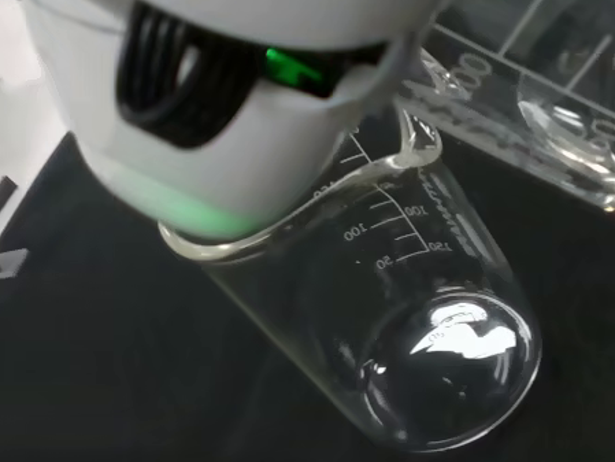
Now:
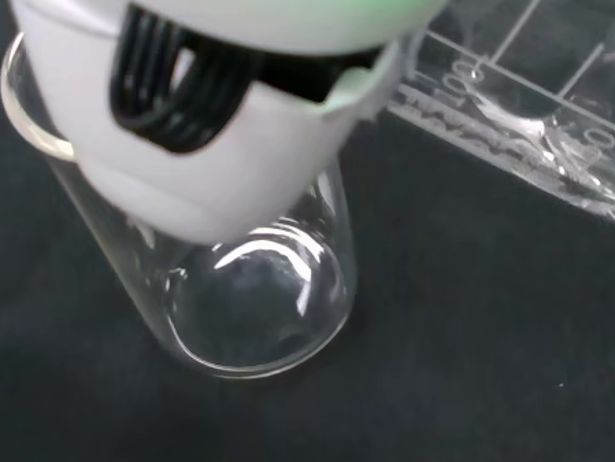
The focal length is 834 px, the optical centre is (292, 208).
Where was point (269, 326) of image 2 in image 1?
[466, 394]
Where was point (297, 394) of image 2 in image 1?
[508, 452]
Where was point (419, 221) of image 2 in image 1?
[593, 256]
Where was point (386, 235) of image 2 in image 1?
[562, 278]
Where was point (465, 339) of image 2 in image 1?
out of view
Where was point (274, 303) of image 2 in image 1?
[466, 370]
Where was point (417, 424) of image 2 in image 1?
out of view
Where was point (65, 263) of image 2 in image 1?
[273, 382]
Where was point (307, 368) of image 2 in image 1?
[512, 424]
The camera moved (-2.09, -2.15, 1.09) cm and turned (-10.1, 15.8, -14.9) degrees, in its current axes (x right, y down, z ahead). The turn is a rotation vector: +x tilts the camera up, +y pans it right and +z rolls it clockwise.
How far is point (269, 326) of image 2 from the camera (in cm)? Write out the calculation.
Match in image 1: (466, 394)
Lens distortion: small
Corrected for the turn = (466, 394) rotated by (10.1, -15.8, 14.9) degrees = (201, 251)
Shift in y = 251 − 326 = -75 px
Pixels from centre = 251 − 208 = 43 px
Depth = (focal length × move down − pixels from centre × move ahead) / shift = (834 × (-2.15) − 43 × 1.09) / (-75) = (-1793.1 − 46.87) / (-75) = -1839.97 / (-75) = 24.5 cm
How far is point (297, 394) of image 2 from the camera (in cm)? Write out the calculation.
Match in image 1: (508, 452)
Lens distortion: small
Corrected for the turn = (508, 452) rotated by (10.1, -15.8, 14.9) degrees = (225, 311)
Shift in y = 311 − 394 = -83 px
Pixels from centre = 311 − 208 = 103 px
Depth = (focal length × move down − pixels from centre × move ahead) / shift = (834 × (-2.15) − 103 × 1.09) / (-83) = (-1793.1 − 112.27) / (-83) = -1905.37 / (-83) = 23.0 cm
